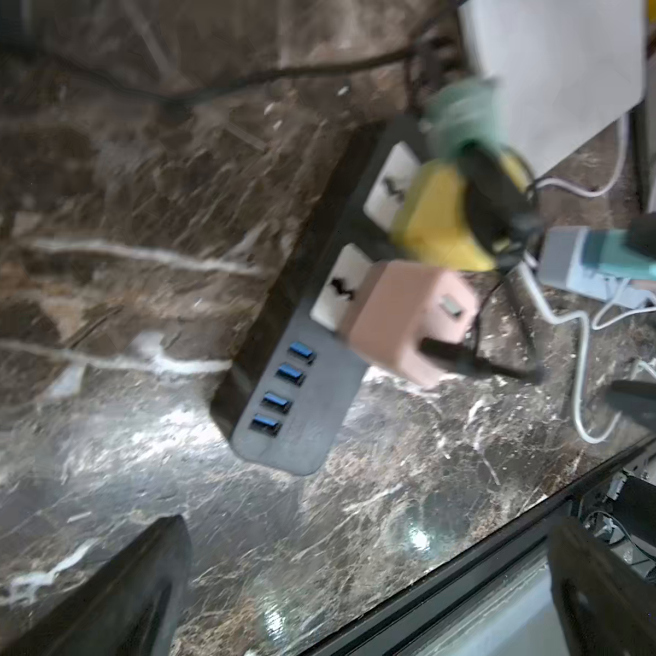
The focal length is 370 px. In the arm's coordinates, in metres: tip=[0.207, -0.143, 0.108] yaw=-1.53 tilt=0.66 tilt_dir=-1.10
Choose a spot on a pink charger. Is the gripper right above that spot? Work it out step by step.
Pink charger: pixel (414, 302)
Where the gripper would land: (266, 428)
Gap right in the picture ≈ 0.042 m
Gap up in the picture ≈ 0.049 m
Picture right, in the arm's axes = (cos(yaw), sin(yaw)) = (cos(-1.53), sin(-1.53)) = (0.041, -0.999)
Picture up, in the arm's axes = (-sin(yaw), cos(yaw)) = (0.999, 0.041)
Move = gap right × picture right + gap up × picture up = 0.042 × (0.041, -0.999) + 0.049 × (0.999, 0.041) = (0.051, -0.040) m
Target = tip + move = (0.207, -0.143) + (0.051, -0.040) = (0.258, -0.183) m
Length of the move = √(0.051² + (-0.040)²) = 0.065 m
Lined up (within 0.02 m)? 0.065 ≥ 0.02, so no
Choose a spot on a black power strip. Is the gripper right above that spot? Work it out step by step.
Black power strip: pixel (287, 392)
Where the gripper would land: (266, 428)
Gap right in the picture ≈ 0.010 m
Gap up in the picture ≈ 0.013 m
Picture right, in the arm's axes = (cos(yaw), sin(yaw)) = (cos(-1.53), sin(-1.53)) = (0.041, -0.999)
Picture up, in the arm's axes = (-sin(yaw), cos(yaw)) = (0.999, 0.041)
Move = gap right × picture right + gap up × picture up = 0.010 × (0.041, -0.999) + 0.013 × (0.999, 0.041) = (0.013, -0.009) m
Target = tip + move = (0.207, -0.143) + (0.013, -0.009) = (0.220, -0.152) m
Length of the move = √(0.013² + (-0.009)²) = 0.016 m
Lined up (within 0.02 m)? 0.016 < 0.02, so yes
